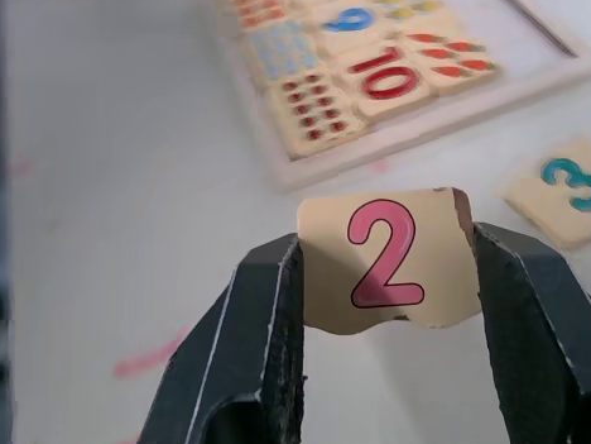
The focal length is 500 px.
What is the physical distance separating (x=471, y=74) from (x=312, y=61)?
61 mm

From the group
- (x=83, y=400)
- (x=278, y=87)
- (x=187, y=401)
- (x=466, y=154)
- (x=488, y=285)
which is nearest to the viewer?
(x=187, y=401)

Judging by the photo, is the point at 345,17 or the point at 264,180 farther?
the point at 345,17

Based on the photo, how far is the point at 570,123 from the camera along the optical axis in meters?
0.161

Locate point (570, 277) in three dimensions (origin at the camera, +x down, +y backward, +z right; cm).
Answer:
(0.8, -7.0, 4.1)

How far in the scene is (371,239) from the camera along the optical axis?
96mm

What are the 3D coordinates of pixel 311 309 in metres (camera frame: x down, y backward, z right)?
(0.017, -0.098, 0.003)

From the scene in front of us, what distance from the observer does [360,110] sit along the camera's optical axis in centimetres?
17.3

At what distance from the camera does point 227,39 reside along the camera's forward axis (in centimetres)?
21.1

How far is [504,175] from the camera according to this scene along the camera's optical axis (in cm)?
15.4

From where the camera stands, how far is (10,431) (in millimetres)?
137

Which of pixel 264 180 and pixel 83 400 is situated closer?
pixel 83 400

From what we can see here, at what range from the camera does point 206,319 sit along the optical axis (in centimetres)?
7.2

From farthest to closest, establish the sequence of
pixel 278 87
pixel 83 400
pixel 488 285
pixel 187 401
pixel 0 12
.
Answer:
pixel 0 12
pixel 278 87
pixel 83 400
pixel 488 285
pixel 187 401

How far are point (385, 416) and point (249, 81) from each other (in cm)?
13.2

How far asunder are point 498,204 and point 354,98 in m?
0.064

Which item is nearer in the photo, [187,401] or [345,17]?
[187,401]

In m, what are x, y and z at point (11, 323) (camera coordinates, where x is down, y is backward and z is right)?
(0.030, -0.156, -0.085)

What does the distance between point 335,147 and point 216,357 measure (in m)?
0.114

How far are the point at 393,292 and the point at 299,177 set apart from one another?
78mm

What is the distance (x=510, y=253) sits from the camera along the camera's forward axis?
78 millimetres

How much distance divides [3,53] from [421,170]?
0.659 feet

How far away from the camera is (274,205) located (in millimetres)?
163
